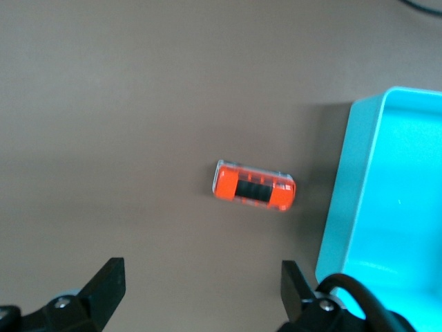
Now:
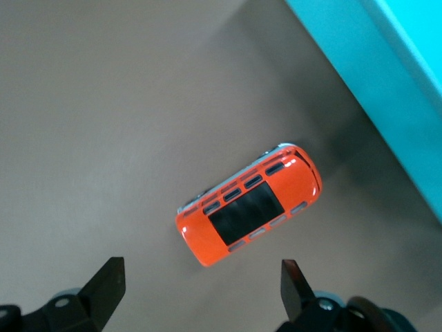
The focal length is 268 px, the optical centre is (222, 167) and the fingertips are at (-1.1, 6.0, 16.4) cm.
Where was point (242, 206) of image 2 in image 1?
[255, 187]
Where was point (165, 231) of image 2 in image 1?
[202, 165]
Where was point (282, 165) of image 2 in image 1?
[283, 186]
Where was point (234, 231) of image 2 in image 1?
[243, 193]
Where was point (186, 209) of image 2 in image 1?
[229, 165]
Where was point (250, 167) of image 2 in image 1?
[270, 174]
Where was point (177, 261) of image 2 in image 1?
[195, 182]
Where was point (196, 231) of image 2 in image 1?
[227, 179]
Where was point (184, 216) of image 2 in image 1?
[226, 168]
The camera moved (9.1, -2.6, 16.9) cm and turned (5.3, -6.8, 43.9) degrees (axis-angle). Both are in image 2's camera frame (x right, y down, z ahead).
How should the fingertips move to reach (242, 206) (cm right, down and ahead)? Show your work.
In image 1: (255, 187)
Lens distortion: small
With the camera's turn undone = (255, 187) rotated by (-5.3, 6.8, -43.9) degrees = (299, 169)
Parallax in x = 299 - 242 = 57 px
Pixels from centre = 299 - 222 = 77 px
Depth = (focal length * move right - pixels from centre * move ahead) / parallax = (268 * 9.1 - 77 * 16.9) / 57 = (2438.8 - 1301.3) / 57 = 1137.5 / 57 = 20.0 cm
Right of the camera = (x - centre x) * depth / focal length = (242 - 222) * 20.0 / 268 = 1.5 cm
Down from the camera = (y - centre y) * depth / focal length = (206 - 167) * 20.0 / 268 = 2.9 cm
From the fingertips = (right, down, depth) - fingertips = (1.5, 2.9, 20.0) - (-1.1, 6.0, 16.4) = (2.6, -3.1, 3.6) cm
If I closed now, would that point be between the fingertips? no
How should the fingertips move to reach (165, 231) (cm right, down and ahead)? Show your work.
In image 1: (202, 165)
Lens distortion: small
With the camera's turn undone = (202, 165) rotated by (-5.3, 6.8, -43.9) degrees = (244, 190)
Parallax in x = 244 - 165 = 79 px
Pixels from centre = 244 - 222 = 22 px
Depth = (focal length * move right - pixels from centre * move ahead) / parallax = (268 * 9.1 - 22 * 16.9) / 79 = (2438.8 - 371.8) / 79 = 2067 / 79 = 26.2 cm
Right of the camera = (x - centre x) * depth / focal length = (165 - 222) * 26.2 / 268 = -5.6 cm
Down from the camera = (y - centre y) * depth / focal length = (231 - 167) * 26.2 / 268 = 6.3 cm
From the fingertips = (right, down, depth) - fingertips = (-5.6, 6.3, 26.2) - (-1.1, 6.0, 16.4) = (-4.5, 0.3, 9.8) cm
If I closed now, would that point be between the fingertips? no
